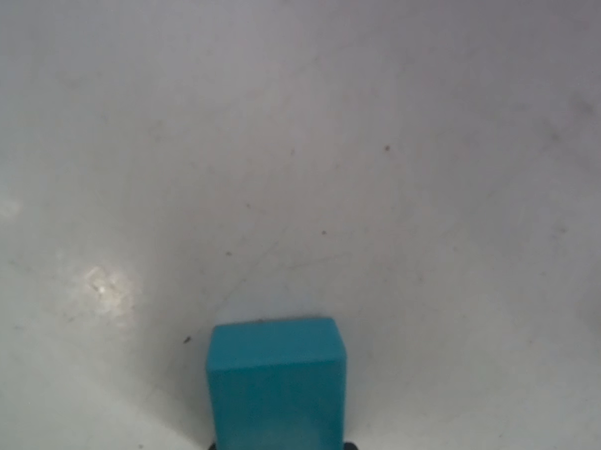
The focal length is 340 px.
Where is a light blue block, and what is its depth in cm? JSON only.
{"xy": [274, 364], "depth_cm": 6.9}
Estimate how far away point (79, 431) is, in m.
0.085
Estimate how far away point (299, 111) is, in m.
0.063
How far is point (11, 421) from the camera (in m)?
0.081
